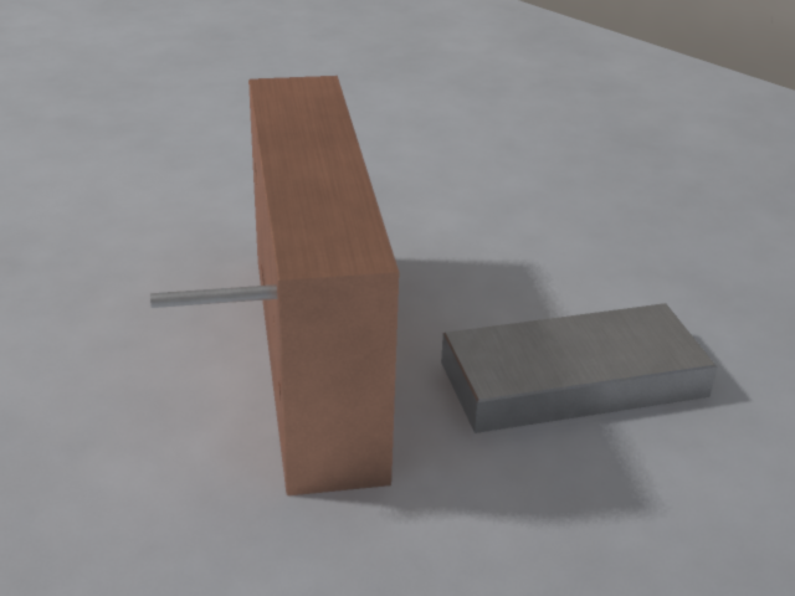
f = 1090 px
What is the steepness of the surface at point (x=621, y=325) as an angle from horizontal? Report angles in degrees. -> 0 degrees.
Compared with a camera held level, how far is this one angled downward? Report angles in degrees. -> 34 degrees.
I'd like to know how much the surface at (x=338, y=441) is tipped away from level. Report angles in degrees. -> 90 degrees.
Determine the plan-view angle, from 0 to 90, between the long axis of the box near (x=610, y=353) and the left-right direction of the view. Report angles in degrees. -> 15 degrees.
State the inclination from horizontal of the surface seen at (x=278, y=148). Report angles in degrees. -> 0 degrees.
